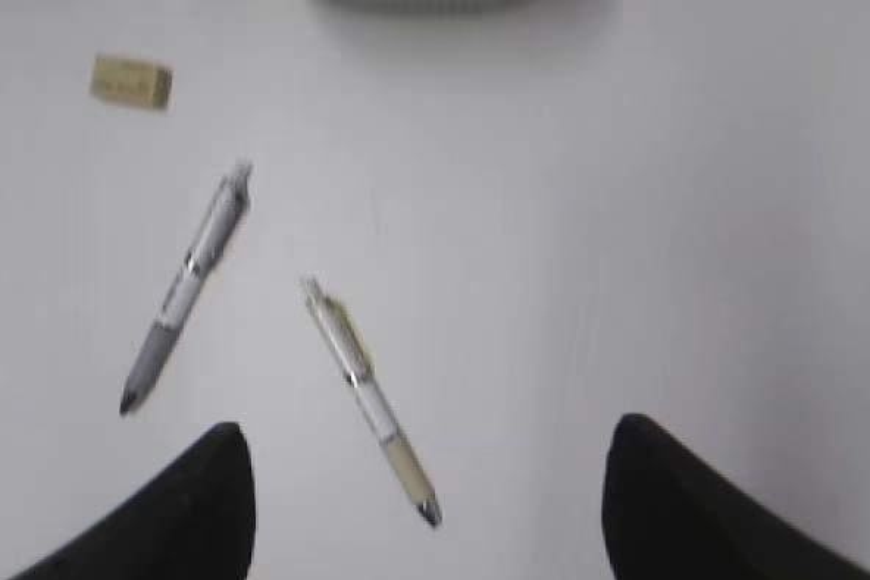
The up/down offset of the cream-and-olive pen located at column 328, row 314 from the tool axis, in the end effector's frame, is 71 millimeters down.
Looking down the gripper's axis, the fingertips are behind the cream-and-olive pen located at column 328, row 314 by 232 millimeters.
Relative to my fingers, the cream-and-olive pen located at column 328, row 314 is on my left.
